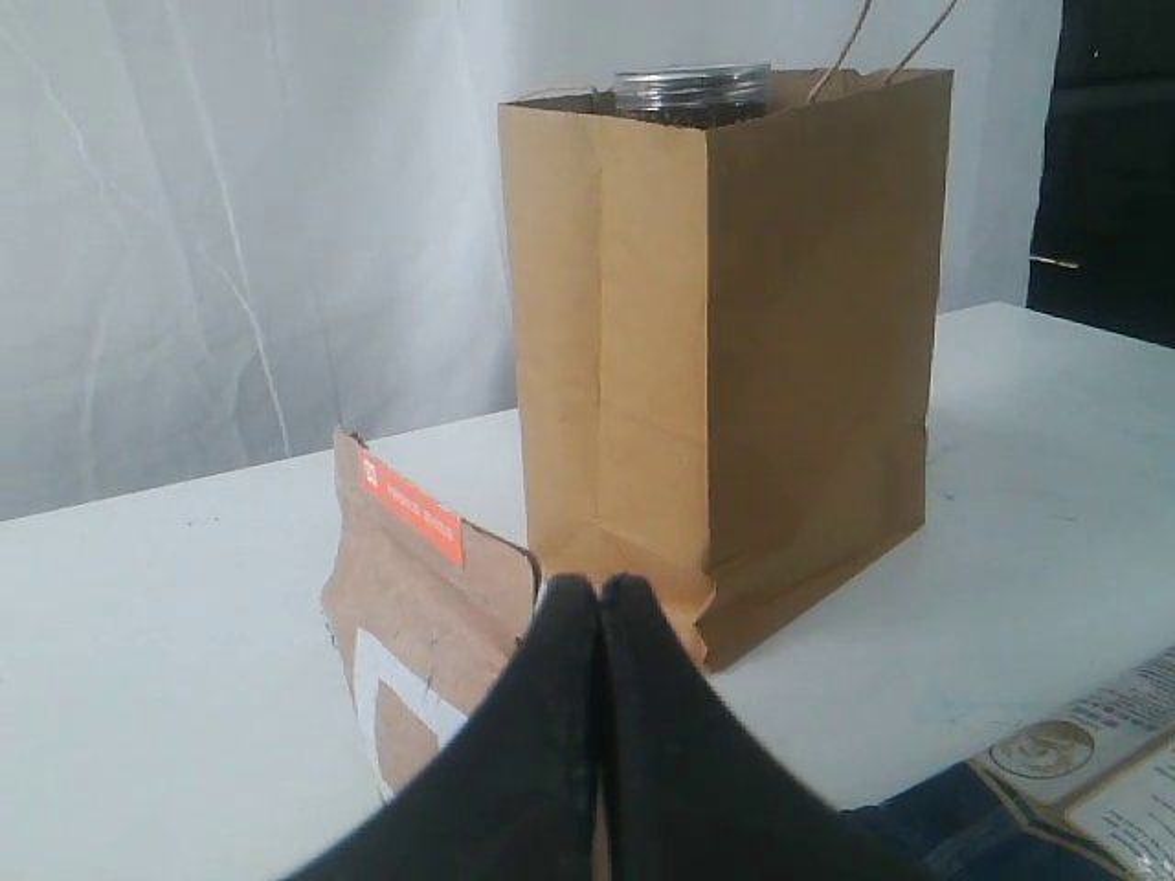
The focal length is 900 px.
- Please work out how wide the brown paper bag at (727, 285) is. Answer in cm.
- 22.6 cm
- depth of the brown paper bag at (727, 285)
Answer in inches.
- 14.0 in
